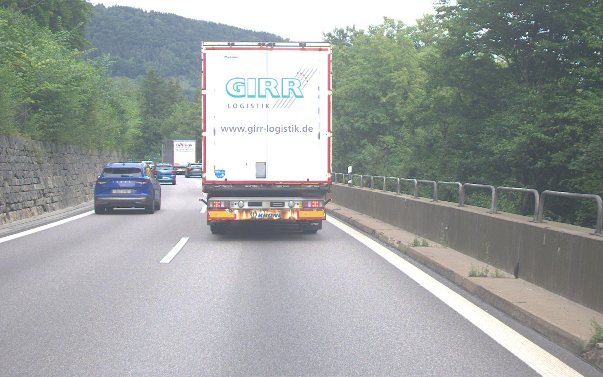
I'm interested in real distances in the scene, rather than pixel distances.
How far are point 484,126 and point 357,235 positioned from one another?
16819 mm

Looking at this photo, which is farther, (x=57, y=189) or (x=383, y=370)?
(x=57, y=189)

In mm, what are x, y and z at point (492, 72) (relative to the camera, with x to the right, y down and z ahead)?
(6665, -3839, 37152)

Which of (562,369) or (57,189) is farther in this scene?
(57,189)

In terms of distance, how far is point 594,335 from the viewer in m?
9.04

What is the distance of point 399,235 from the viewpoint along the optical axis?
72.6ft

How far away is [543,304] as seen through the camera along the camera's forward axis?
11.3 meters

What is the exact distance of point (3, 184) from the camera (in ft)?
85.7

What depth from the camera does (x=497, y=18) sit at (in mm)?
32674

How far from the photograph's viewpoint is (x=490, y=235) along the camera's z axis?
15.7 m

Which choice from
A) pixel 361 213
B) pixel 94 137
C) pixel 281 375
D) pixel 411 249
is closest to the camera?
pixel 281 375

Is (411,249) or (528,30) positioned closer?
(411,249)

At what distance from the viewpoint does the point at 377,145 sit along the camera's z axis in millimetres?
65852

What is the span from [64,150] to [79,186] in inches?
65.7

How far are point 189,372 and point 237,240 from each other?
46.6 ft

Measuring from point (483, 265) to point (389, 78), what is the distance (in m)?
50.5

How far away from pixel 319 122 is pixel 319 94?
0.53 meters

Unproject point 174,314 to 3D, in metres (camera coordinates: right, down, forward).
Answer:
(-1.29, 1.34, 11.11)

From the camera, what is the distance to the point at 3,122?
90.5 feet

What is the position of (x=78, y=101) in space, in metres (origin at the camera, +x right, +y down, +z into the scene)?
(-7.75, -2.92, 37.73)

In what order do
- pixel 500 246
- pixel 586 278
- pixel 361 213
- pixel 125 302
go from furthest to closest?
1. pixel 361 213
2. pixel 500 246
3. pixel 125 302
4. pixel 586 278

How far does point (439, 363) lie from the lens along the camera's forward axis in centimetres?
853

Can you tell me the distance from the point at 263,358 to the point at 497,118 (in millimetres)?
29873
